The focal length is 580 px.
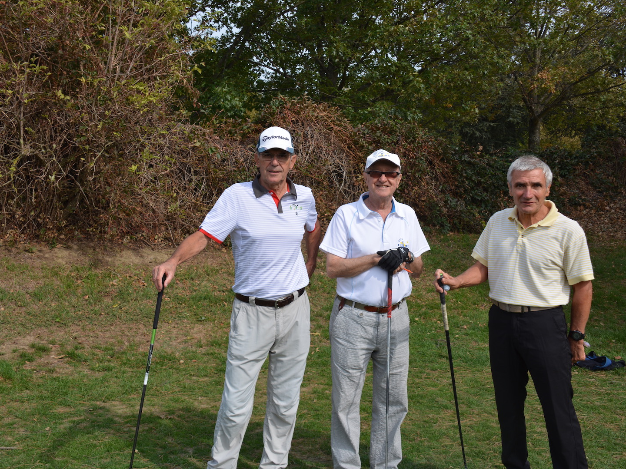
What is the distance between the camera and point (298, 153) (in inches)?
407

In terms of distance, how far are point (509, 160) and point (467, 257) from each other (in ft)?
16.5

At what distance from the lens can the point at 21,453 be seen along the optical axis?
12.8 ft

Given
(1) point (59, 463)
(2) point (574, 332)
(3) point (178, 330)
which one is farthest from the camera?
(3) point (178, 330)

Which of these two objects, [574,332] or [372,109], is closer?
[574,332]

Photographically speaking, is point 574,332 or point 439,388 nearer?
point 574,332

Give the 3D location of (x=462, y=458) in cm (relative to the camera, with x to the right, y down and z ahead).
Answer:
(102, 154, 399)

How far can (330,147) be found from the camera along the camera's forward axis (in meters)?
10.5

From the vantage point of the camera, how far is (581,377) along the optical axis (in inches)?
231

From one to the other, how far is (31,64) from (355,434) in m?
6.22

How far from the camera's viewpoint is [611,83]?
51.8 ft

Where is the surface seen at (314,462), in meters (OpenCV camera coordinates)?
(0.01, 1.52, 3.90)

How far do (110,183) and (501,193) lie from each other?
8795mm

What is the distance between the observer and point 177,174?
9.30 m

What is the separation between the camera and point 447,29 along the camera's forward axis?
1290cm

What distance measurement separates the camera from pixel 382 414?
346 centimetres

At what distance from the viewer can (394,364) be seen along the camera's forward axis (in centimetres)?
344

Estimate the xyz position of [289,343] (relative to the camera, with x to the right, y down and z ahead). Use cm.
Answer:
(-14, 66, 352)

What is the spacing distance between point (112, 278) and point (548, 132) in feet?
67.6

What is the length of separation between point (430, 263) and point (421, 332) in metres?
2.74

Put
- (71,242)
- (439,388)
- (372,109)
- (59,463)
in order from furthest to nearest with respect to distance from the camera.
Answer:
(372,109) > (71,242) > (439,388) > (59,463)

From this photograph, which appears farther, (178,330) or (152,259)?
(152,259)

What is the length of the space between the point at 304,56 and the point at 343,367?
12173mm
